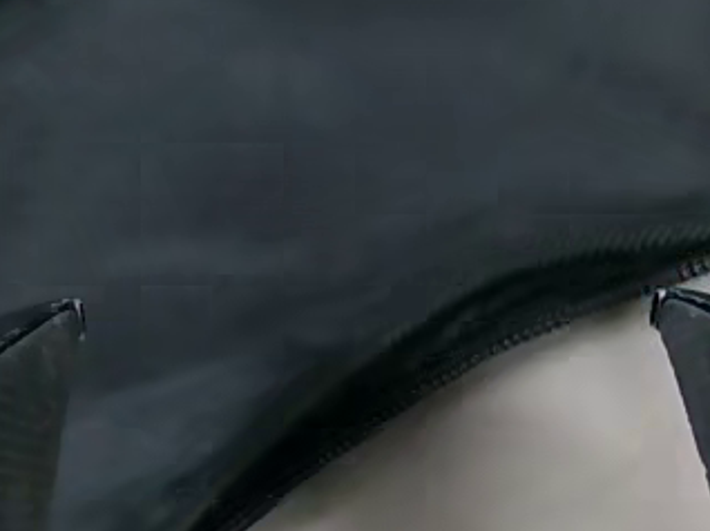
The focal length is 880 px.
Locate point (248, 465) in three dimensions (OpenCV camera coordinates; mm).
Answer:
(-16, 29, 129)

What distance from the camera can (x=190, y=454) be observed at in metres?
0.130

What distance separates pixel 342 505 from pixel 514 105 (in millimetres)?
69

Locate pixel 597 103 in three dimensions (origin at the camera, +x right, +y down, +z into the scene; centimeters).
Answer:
(3.9, -2.6, 14.5)

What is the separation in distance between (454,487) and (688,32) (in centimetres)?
8.2

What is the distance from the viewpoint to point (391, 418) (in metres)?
0.130

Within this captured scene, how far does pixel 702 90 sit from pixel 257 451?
88 millimetres

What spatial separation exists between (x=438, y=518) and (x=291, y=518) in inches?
0.82

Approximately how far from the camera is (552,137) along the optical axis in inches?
5.63

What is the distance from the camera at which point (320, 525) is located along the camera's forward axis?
0.126m

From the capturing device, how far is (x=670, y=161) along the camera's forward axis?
139 mm

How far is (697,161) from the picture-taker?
13.8cm

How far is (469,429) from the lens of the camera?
0.420 feet

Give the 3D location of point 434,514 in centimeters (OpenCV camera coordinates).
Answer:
(1.1, 3.5, 12.5)

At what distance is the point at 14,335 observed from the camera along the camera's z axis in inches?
3.20

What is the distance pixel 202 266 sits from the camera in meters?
0.146

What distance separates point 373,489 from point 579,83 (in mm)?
73
